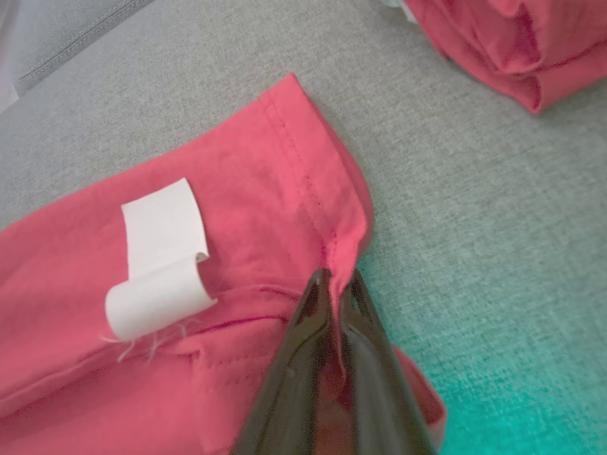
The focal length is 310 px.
In this image, the depth of pixel (142, 51) is roughly twenty centimetres.
From where the picture was taken, pixel (184, 324) is about ten centimetres away.
The estimated distance from pixel (318, 313) to pixel (246, 236) is four centimetres.
The vector from pixel (275, 291) to pixel (184, 324) has a length of three centimetres.
Pixel (291, 219) sits eleven centimetres from the camera.
In camera coordinates, pixel (275, 291) has a depth of ten centimetres.
Relative to the camera, pixel (246, 236) sits at a depth of eleven centimetres.
The actual distance between pixel (291, 219) and pixel (142, 51) is close to seventeen centimetres.
